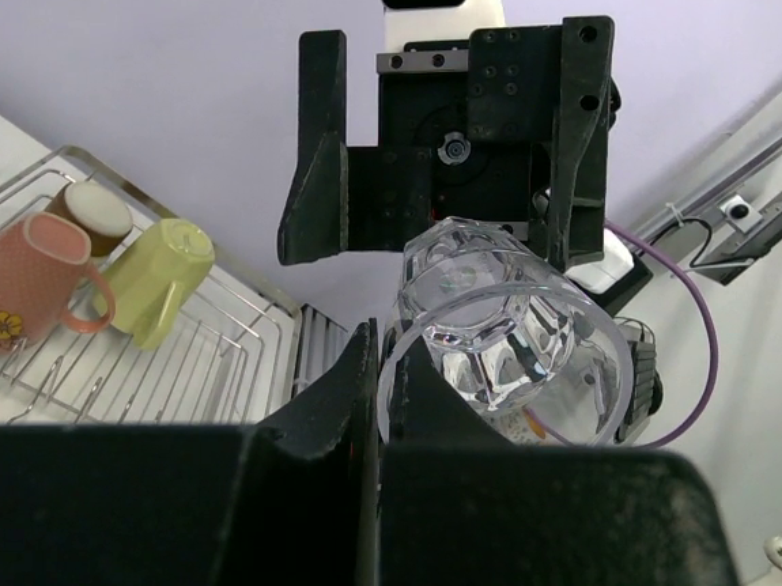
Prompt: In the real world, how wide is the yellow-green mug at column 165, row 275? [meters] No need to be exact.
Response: Roughly 0.08m

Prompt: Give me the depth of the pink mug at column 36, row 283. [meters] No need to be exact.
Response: Roughly 0.40m

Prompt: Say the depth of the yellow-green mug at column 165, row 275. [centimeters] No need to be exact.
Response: Roughly 51cm

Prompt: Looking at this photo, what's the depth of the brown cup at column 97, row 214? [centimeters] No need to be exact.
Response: Roughly 49cm

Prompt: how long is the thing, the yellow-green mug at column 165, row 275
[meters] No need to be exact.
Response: Roughly 0.13m

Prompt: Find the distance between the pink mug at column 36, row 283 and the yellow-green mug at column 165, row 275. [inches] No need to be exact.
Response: Roughly 5in

